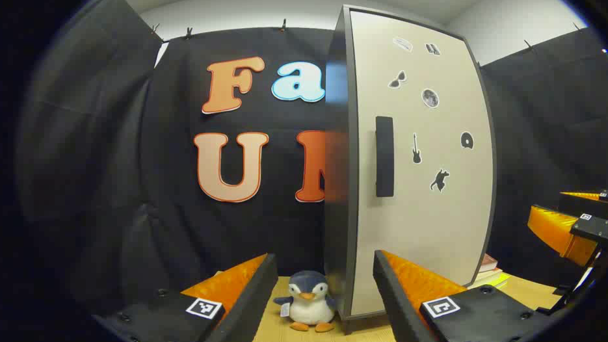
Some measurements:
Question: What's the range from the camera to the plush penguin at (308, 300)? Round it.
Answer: Close to 43 cm.

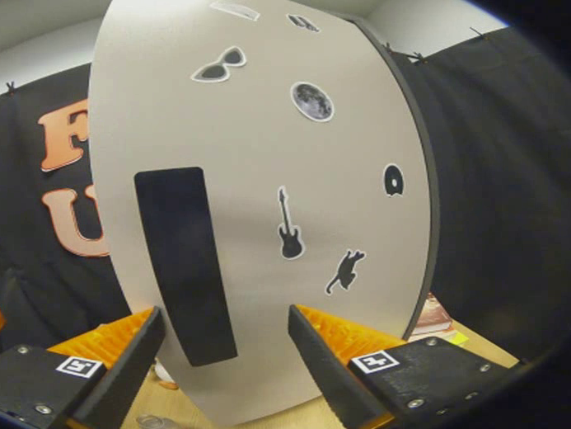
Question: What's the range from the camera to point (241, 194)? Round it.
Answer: Close to 16 cm.

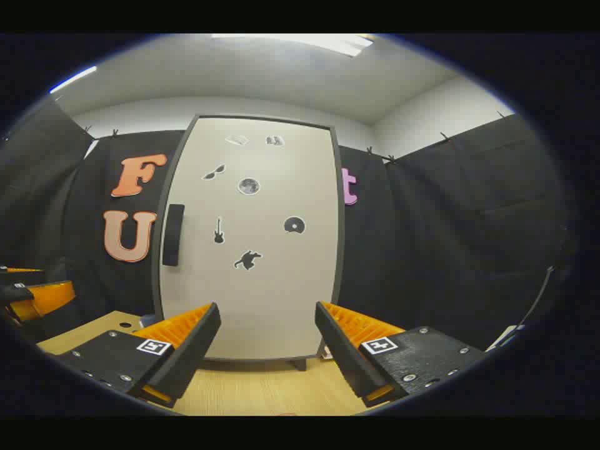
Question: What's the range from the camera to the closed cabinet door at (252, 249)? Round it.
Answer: Close to 36 cm.

